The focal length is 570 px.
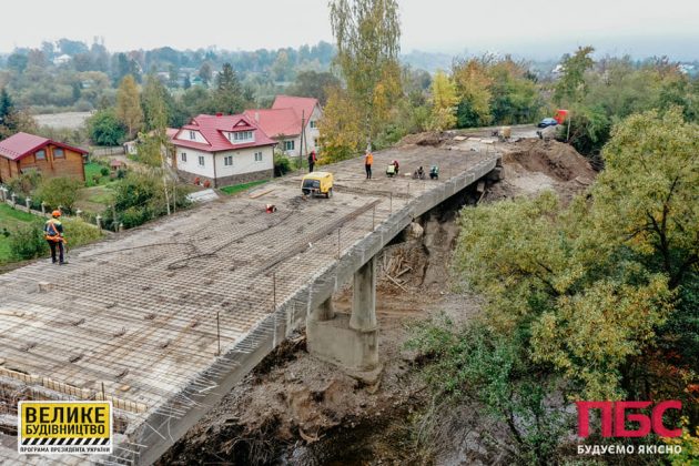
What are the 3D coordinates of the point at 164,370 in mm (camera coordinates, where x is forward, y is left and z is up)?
(12227, 3947, -2928)

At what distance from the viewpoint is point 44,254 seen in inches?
1141

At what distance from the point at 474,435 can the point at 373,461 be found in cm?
367

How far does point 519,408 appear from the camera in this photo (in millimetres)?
15586

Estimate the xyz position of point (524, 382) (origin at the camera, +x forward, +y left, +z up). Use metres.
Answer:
(16.14, -4.93, -4.21)

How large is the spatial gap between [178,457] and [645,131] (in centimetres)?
1779

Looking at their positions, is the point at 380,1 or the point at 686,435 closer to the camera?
the point at 686,435

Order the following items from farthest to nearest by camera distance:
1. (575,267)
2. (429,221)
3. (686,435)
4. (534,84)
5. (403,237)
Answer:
(534,84) → (429,221) → (403,237) → (575,267) → (686,435)

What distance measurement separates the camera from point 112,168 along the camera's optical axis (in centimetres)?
6169

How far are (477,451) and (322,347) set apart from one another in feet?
29.4

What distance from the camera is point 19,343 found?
13.4 meters

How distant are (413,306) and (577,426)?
54.3 feet

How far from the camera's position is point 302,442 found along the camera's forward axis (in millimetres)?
21406

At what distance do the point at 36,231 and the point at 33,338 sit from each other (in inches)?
713

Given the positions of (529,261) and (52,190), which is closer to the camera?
(529,261)

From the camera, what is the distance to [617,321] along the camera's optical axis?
43.7ft

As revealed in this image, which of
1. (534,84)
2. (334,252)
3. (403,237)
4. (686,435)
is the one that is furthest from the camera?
(534,84)

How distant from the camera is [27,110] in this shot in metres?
75.5

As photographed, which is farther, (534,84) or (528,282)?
(534,84)

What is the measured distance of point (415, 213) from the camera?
984 inches

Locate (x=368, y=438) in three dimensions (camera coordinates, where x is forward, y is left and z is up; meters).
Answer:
(21.61, -0.73, -7.77)

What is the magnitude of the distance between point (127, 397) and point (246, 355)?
260cm

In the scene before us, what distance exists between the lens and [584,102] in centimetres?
5416
